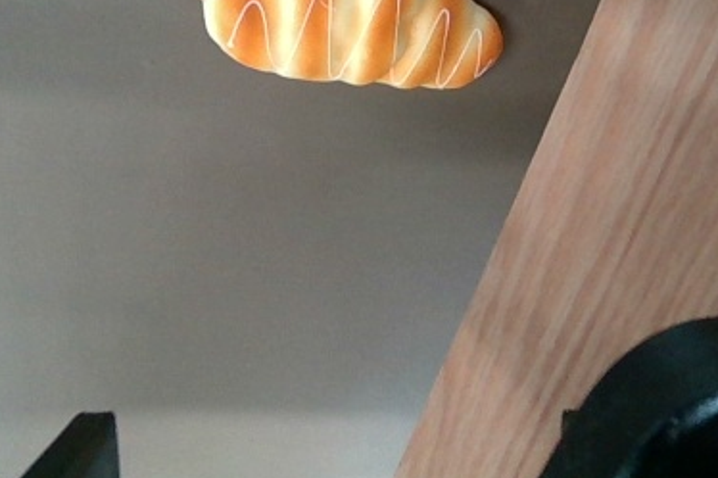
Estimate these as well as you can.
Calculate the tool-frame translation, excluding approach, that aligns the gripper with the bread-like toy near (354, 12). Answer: 0.001 m left, 0.083 m up
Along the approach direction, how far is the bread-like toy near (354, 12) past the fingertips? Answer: approximately 0.157 m
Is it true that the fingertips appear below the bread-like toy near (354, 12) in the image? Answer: yes
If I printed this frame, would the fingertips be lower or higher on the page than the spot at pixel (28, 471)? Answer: higher
